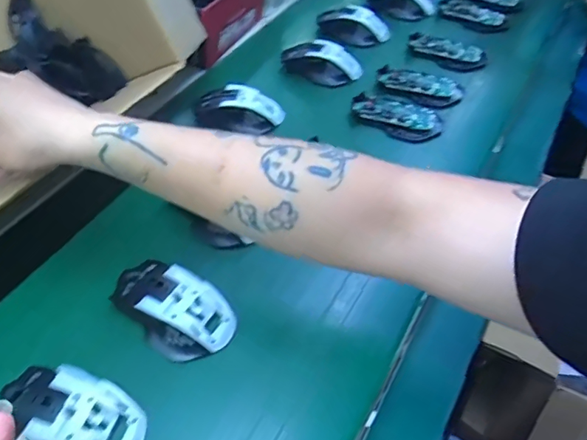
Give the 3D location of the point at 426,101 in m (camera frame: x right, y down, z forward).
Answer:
(0.175, -0.158, 0.665)

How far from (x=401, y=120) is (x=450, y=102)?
9.6 cm

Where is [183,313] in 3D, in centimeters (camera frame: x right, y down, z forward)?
(-9.5, 8.0, 40.0)

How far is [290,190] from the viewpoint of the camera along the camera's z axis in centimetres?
31.9

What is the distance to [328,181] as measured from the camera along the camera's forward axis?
1.042ft

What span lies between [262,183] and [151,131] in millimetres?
86

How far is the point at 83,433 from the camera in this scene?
0.33 meters

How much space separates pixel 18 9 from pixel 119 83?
15.3cm

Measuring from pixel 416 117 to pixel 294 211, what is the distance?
36.8cm

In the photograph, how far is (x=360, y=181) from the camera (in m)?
0.32

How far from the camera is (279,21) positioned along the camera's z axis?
880mm

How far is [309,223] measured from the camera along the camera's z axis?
324mm

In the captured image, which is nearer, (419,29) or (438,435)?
(438,435)

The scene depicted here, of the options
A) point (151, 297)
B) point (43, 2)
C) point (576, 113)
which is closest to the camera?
point (151, 297)

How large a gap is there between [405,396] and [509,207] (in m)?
0.20

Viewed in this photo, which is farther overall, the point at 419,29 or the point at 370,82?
the point at 419,29

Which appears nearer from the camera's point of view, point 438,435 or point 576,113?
point 438,435

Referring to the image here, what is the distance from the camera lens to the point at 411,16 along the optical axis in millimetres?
819

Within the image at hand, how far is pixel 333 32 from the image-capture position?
30.52 inches

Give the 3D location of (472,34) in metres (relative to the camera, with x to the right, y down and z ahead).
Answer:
(0.281, -0.295, 0.799)

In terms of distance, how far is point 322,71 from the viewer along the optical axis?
0.68m

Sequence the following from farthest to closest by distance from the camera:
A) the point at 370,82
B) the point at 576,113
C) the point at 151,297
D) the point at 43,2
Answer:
the point at 576,113
the point at 370,82
the point at 43,2
the point at 151,297

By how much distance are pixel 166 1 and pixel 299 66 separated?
0.659ft
